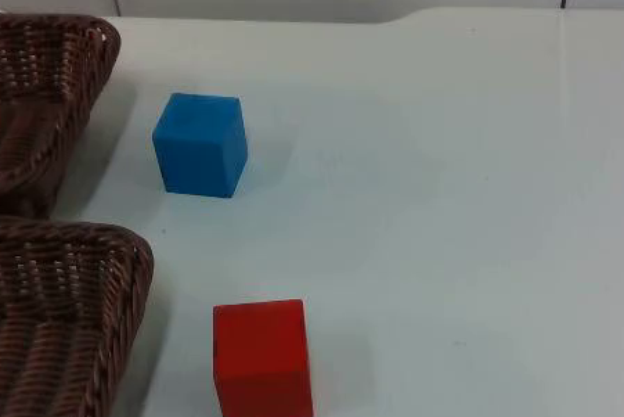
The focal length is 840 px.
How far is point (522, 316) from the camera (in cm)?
50.7
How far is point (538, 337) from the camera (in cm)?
49.6
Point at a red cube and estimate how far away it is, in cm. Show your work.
Location: (263, 362)
Opposite edges: (214, 367), (307, 359)
Size in pixels = sqrt((307 - 214)^2 + (367 - 359)^2) = 93 px
Real size: about 4.8 cm
Distance = focal length * real size / size in pixels = 840 * 4.8 / 93 = 43.4 cm
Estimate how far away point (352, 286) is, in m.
0.53
